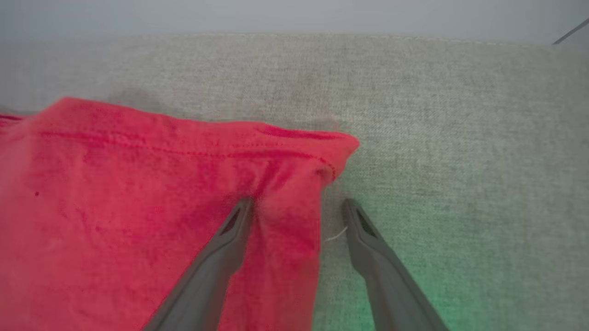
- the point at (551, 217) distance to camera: 8.8 centimetres
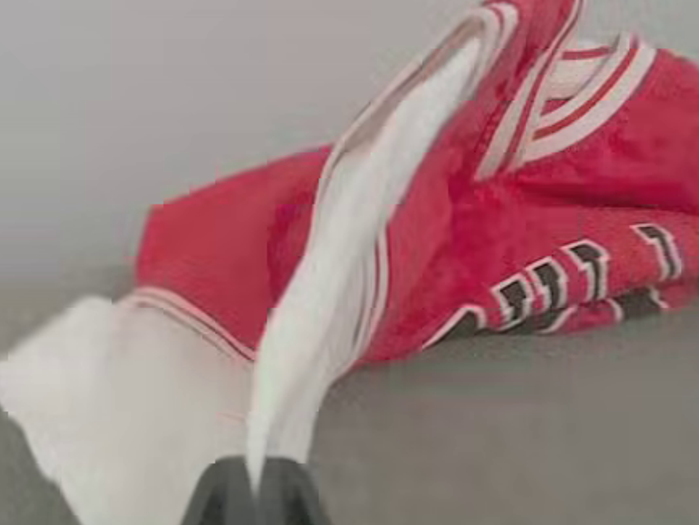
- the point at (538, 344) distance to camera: 31.0 centimetres
